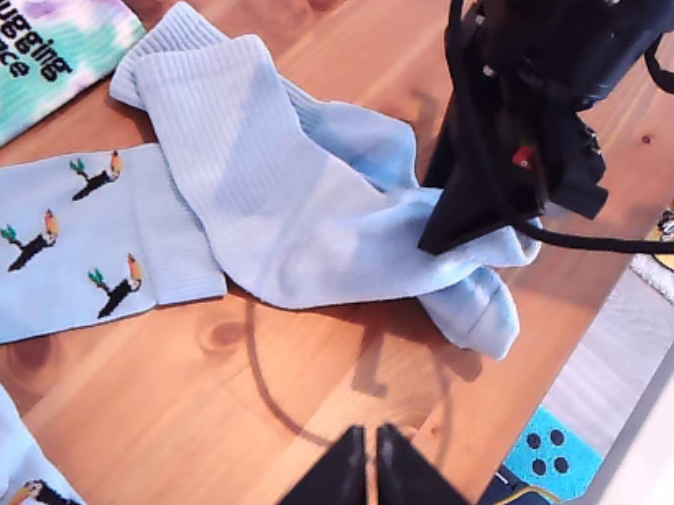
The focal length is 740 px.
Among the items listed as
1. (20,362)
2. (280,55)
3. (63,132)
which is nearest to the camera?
(20,362)

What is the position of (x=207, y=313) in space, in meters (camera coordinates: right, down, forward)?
(-0.060, 0.028, 0.343)

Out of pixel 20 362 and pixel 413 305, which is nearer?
pixel 20 362

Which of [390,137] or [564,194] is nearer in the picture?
[564,194]

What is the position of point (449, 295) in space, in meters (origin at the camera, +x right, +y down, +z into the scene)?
(0.053, 0.020, 0.351)

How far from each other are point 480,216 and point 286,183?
0.332 ft

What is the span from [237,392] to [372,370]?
0.217ft

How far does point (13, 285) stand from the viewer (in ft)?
1.035

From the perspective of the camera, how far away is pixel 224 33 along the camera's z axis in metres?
0.405

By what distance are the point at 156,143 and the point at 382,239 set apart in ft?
0.390

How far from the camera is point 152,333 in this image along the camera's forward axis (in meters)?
0.332

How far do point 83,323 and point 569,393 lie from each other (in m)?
1.129

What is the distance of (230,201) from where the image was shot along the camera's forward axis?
0.355 meters

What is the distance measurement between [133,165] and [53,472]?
144 mm

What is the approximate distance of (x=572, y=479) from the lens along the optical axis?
3.702 ft

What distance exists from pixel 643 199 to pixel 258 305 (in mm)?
248

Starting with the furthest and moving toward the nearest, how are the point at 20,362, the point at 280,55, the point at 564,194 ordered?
the point at 280,55 → the point at 20,362 → the point at 564,194

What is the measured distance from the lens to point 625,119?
0.470 m

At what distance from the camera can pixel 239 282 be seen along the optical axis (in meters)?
0.345

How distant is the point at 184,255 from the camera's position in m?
0.343

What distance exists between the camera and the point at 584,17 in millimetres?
262

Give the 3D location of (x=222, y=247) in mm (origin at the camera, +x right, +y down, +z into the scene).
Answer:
(-53, -2, 346)
